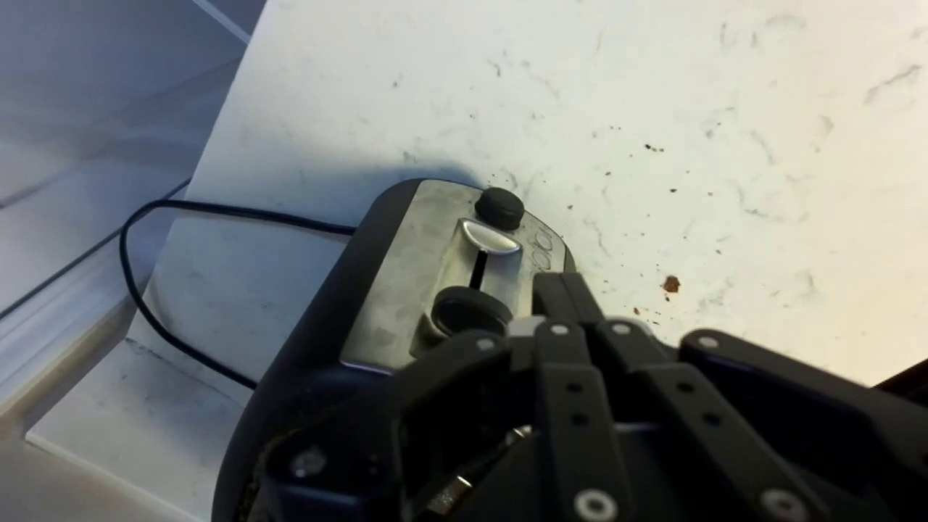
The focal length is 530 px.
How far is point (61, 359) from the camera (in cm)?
45.7
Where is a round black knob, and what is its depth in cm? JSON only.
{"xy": [501, 209], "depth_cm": 30.4}
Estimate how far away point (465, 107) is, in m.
0.325
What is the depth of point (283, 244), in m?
0.405
